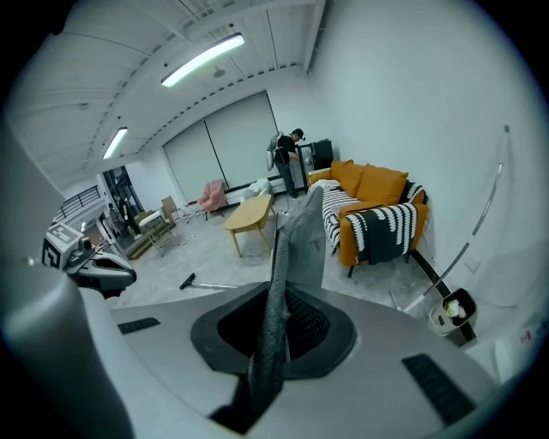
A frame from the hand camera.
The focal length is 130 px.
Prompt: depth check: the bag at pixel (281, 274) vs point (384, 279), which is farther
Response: Point (384, 279).

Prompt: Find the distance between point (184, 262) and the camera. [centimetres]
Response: 176.3 cm.

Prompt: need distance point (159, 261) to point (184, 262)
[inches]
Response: 34.7 in.

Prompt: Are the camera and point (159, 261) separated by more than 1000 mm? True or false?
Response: True.

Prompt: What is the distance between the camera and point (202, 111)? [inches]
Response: 94.7 in.

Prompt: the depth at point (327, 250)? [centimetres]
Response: 126.9 cm.

